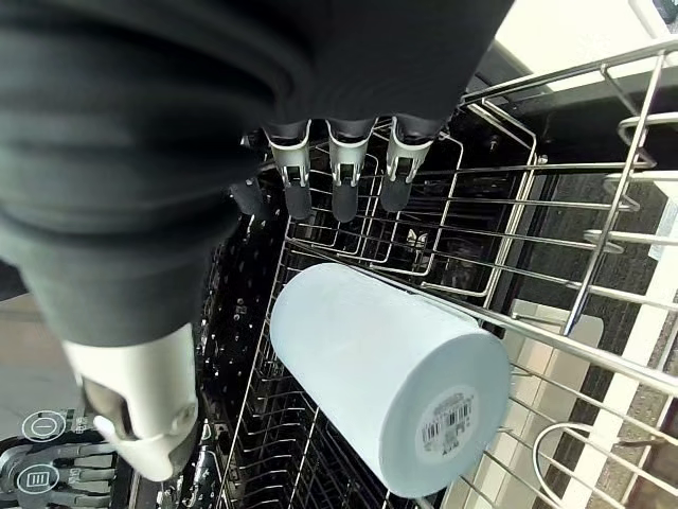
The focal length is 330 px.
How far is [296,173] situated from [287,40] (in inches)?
4.25

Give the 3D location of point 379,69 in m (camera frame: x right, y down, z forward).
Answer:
(0.012, -0.041, 0.069)

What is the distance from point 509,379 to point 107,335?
16.7 cm

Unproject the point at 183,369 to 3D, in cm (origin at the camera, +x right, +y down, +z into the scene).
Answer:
(-3.2, 2.3, 7.9)

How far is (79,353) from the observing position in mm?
65

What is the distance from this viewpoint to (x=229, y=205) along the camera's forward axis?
0.220 feet

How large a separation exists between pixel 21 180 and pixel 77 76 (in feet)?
0.07

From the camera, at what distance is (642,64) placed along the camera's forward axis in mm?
144

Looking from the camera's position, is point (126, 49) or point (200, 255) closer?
point (126, 49)

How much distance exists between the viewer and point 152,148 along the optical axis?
0.151 ft

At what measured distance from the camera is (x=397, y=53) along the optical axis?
0.215 feet

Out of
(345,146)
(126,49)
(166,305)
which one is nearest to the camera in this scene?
(126,49)

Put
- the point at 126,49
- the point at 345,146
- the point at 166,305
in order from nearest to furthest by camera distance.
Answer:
the point at 126,49, the point at 166,305, the point at 345,146

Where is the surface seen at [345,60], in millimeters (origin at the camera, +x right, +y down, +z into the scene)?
(5, -40, 65)

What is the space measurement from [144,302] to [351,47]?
6.0 centimetres

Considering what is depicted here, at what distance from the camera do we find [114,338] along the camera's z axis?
0.06m

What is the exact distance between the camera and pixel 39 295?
60mm

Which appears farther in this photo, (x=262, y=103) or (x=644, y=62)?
(x=644, y=62)

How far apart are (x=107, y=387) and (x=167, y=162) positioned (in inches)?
2.01

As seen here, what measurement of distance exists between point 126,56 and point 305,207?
13.8cm

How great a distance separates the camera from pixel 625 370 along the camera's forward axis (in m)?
0.08

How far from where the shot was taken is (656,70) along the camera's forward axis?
0.381 feet

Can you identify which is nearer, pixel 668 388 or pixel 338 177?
pixel 668 388
